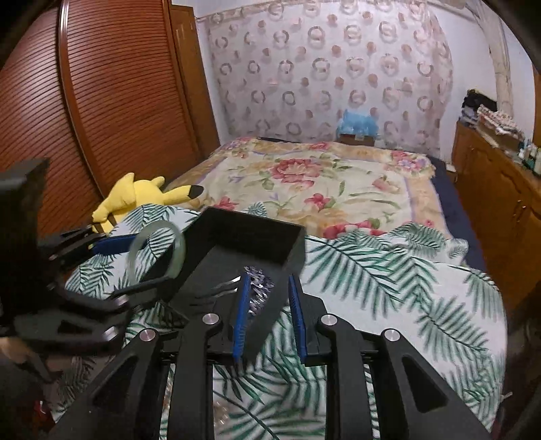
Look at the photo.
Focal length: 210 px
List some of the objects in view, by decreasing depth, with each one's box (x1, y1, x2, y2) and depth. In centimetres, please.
1. blue plastic bag: [336, 110, 379, 138], 159.6 cm
2. floral bed: [169, 138, 448, 239], 84.9 cm
3. yellow plush toy: [92, 173, 203, 233], 59.0 cm
4. black storage box: [144, 207, 306, 361], 27.5 cm

